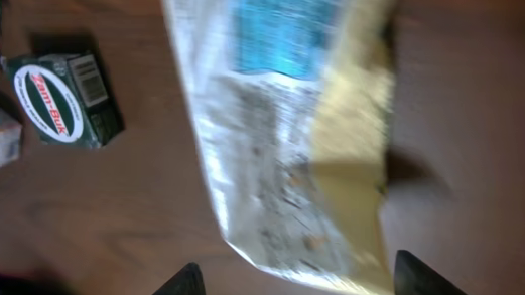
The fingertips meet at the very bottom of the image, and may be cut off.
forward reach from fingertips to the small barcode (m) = 0.146
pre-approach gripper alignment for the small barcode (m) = 0.134 left, 0.036 up
